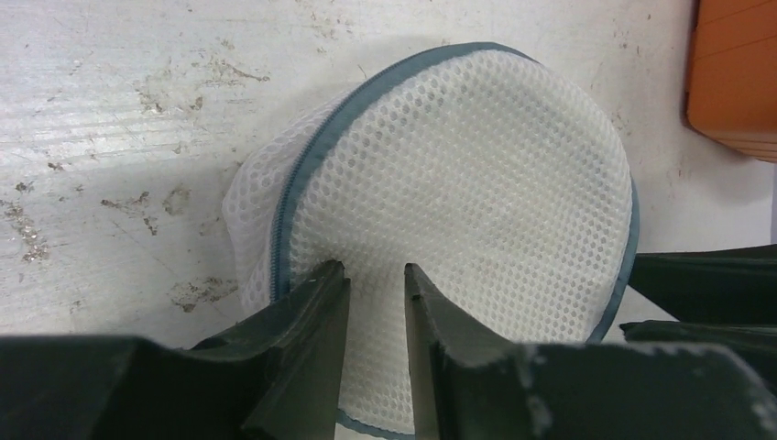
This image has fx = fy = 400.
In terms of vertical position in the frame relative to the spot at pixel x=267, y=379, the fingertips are further up.
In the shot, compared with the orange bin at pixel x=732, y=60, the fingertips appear lower.
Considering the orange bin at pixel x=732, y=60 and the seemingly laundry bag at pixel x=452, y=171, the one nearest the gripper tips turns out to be the seemingly laundry bag.
